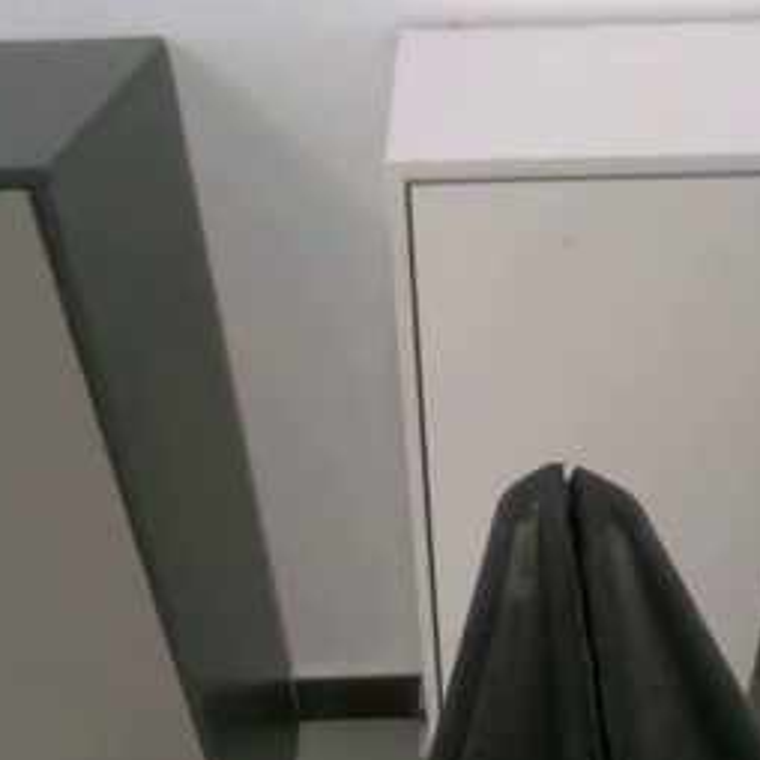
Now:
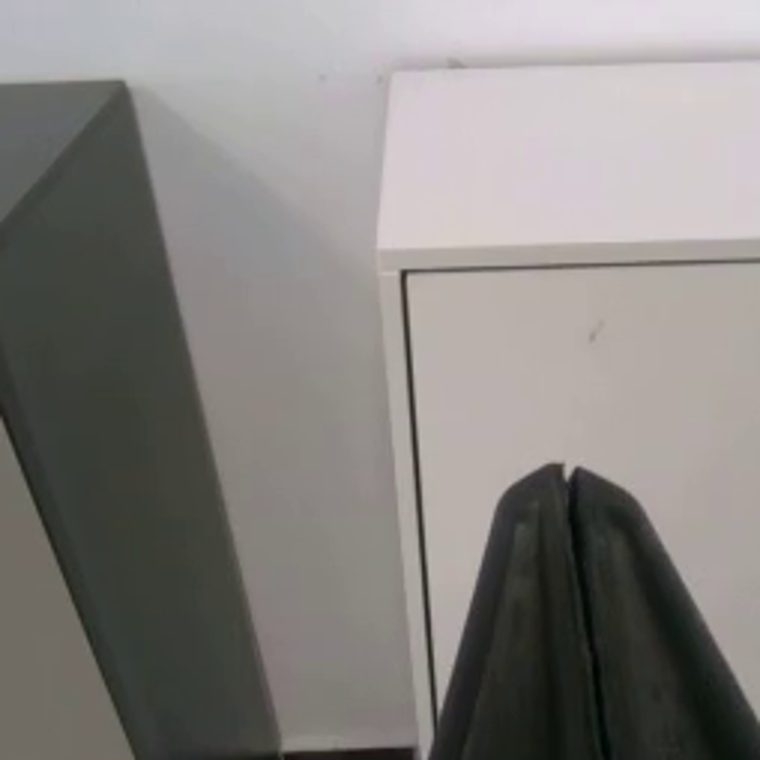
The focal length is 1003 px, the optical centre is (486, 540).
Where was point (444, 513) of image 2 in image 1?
[442, 406]
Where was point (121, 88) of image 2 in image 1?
[160, 44]
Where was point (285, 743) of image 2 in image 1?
[296, 670]
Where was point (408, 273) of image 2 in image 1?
[412, 184]
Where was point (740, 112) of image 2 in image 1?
[704, 63]
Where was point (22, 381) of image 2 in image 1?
[82, 281]
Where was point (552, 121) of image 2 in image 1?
[538, 70]
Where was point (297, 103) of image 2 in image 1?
[315, 60]
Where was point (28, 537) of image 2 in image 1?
[82, 424]
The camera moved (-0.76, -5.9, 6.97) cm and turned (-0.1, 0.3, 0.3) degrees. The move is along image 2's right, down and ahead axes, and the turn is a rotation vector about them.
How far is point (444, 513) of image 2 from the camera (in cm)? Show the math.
In image 1: (442, 406)
Lens distortion: small
Corrected for the turn = (442, 406) rotated by (0.1, -0.3, -0.3) degrees = (436, 404)
Shift in y = 404 - 513 = -109 px
Pixels from centre = 404 - 540 = -136 px
Depth = (focal length * move down - pixels from centre * move ahead) / shift = (1003 * (-5.9) - (-136) * 6.97) / (-109) = (-5917.7 - (-947.92)) / (-109) = -4969.78 / (-109) = 45.6 cm
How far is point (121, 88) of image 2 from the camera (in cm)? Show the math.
In image 1: (160, 44)
Lens distortion: small
Corrected for the turn = (160, 44) rotated by (0.1, -0.3, -0.3) degrees = (151, 43)
Shift in y = 43 - 88 = -45 px
Pixels from centre = 43 - 540 = -497 px
Depth = (focal length * move down - pixels from centre * move ahead) / shift = (1003 * (-5.9) - (-497) * 6.97) / (-45) = (-5917.7 - (-3464.09)) / (-45) = -2453.61 / (-45) = 54.5 cm
